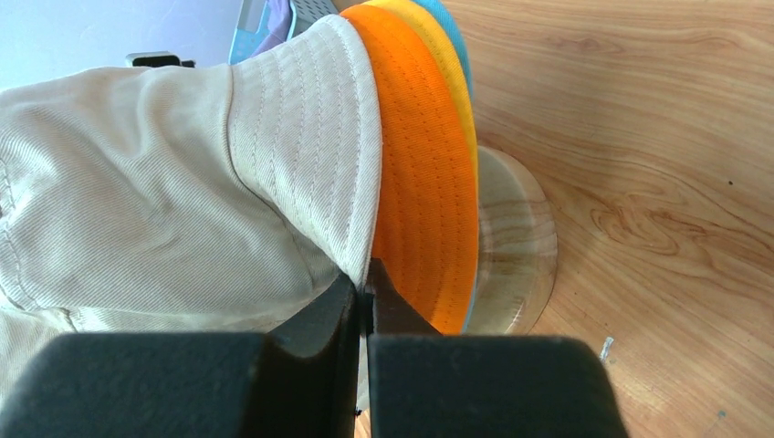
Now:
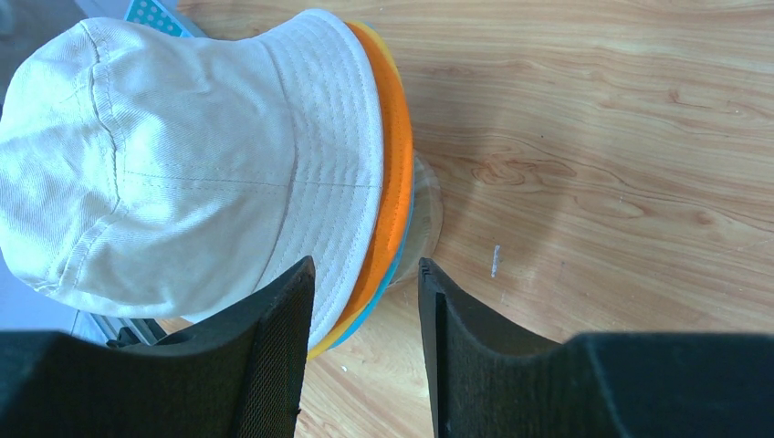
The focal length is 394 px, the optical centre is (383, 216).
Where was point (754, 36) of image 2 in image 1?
out of view
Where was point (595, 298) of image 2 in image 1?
out of view
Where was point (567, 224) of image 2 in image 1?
[746, 351]
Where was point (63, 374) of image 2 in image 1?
on the gripper
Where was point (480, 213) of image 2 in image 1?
[593, 281]
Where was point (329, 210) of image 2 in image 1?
hidden
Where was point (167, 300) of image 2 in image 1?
hidden
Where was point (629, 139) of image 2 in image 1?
out of view
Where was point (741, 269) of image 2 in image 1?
out of view
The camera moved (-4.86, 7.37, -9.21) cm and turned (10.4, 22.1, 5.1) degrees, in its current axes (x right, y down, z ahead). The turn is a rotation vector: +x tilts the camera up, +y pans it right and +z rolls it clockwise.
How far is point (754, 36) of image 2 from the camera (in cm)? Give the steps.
Match in image 1: out of view, so can't triangulate
Depth ≈ 24.2 cm
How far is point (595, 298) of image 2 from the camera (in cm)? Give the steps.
Match in image 1: out of view, so can't triangulate
Depth ≈ 27.2 cm
